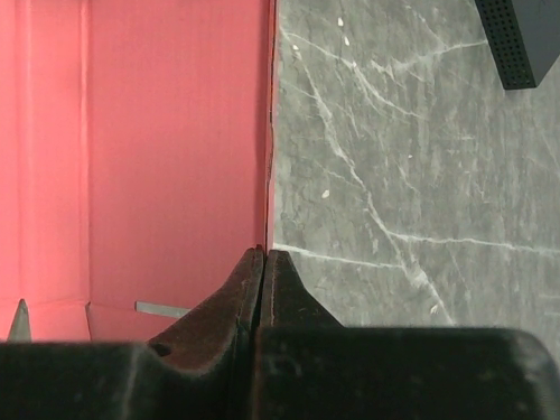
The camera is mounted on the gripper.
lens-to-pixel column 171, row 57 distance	17 cm
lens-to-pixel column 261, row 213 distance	16 cm
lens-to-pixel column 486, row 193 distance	37 cm
